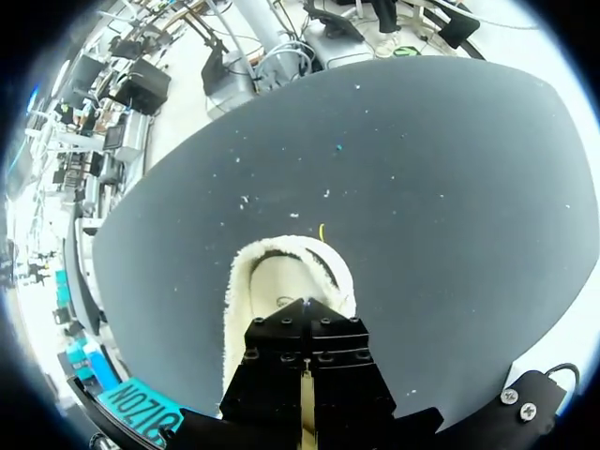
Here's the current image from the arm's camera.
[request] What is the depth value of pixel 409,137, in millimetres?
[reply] Depth: 126 mm.
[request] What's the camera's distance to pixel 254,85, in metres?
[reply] Somewhere near 0.692 m.
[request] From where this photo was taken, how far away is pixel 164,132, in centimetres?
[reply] 118.1 cm.
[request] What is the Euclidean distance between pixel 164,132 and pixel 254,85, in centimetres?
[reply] My estimate is 106.6 cm.
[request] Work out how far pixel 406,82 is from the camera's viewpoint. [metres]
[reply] Somewhere near 0.124 m.
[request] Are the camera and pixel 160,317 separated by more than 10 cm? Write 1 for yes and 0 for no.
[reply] 1
